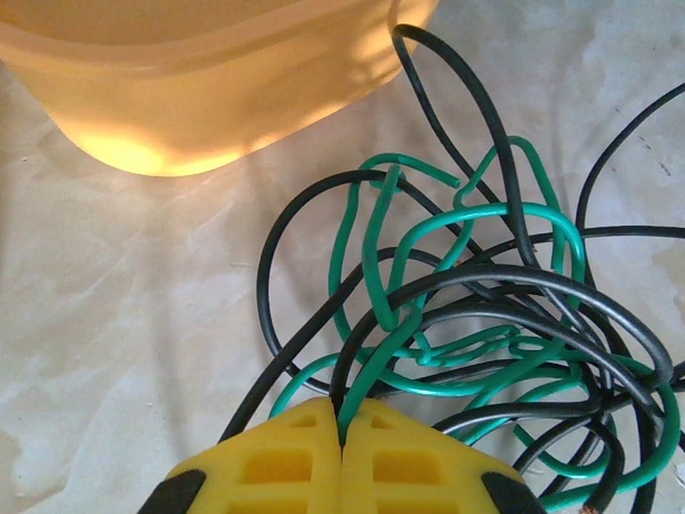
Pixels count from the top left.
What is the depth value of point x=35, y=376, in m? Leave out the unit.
0.122

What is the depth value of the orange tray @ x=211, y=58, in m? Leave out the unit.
0.093

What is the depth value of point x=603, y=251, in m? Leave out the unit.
0.168

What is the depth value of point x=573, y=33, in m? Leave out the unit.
0.214

